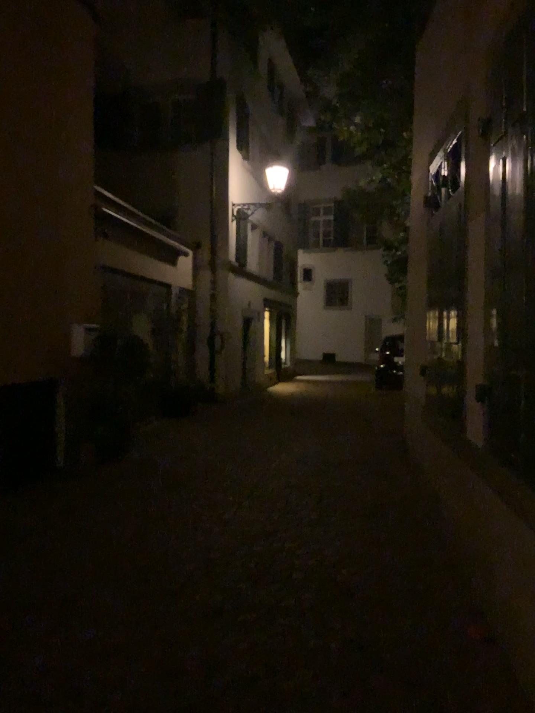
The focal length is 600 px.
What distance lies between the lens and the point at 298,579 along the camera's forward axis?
12.1ft

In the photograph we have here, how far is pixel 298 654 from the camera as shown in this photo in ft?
9.35

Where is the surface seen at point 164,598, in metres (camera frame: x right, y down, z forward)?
(-0.58, 1.42, 3.41)

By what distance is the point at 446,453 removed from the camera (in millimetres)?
4430

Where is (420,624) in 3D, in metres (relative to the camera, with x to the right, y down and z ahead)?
(0.80, 1.43, 3.12)

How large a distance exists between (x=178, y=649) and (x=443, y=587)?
160 centimetres

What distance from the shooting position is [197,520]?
15.6ft

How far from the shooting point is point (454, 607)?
129 inches

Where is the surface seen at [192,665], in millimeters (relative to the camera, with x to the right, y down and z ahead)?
(-343, 1467, 2768)

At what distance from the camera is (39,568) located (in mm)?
3740

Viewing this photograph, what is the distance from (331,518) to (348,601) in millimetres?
1456

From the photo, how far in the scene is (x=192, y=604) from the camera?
3350mm

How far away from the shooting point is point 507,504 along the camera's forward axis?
308cm

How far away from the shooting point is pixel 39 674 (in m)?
2.66
